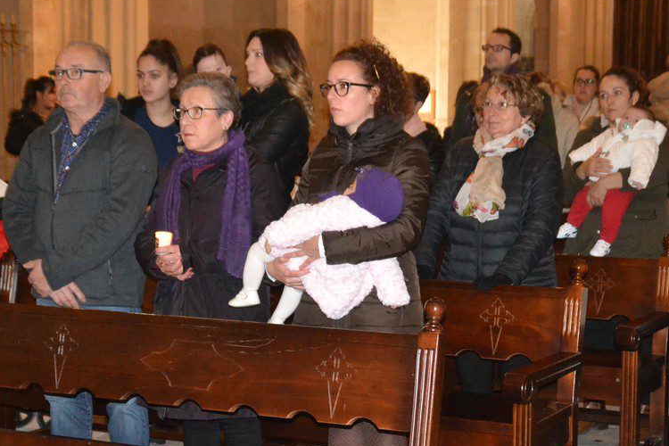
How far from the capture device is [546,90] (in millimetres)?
8696

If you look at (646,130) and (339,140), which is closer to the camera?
(339,140)

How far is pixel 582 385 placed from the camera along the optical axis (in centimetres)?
538

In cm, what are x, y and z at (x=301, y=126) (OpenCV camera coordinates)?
(-14, -41, 484)

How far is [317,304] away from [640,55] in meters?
16.0

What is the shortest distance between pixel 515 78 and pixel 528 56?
1454 centimetres

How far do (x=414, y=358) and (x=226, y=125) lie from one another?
4.31 feet

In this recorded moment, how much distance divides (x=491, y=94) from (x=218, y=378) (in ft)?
5.99

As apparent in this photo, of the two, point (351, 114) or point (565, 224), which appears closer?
point (351, 114)

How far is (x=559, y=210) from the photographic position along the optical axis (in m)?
4.61

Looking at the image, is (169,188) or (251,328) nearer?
(251,328)

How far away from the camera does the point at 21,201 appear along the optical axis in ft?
14.6

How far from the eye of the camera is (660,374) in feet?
17.7

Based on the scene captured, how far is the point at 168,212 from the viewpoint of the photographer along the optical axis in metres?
4.04

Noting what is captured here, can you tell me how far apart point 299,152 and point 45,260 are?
1236mm

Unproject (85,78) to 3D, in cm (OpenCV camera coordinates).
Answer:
(-93, -53, 423)

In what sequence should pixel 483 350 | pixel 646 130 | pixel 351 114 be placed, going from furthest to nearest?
pixel 646 130
pixel 483 350
pixel 351 114

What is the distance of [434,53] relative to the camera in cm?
1638

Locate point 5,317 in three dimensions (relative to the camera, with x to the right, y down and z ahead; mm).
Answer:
(-1118, 321, 3844)

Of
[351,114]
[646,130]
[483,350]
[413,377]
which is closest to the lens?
[413,377]

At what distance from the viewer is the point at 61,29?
10.1m

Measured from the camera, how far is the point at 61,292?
4201 millimetres

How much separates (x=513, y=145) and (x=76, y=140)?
1.72m
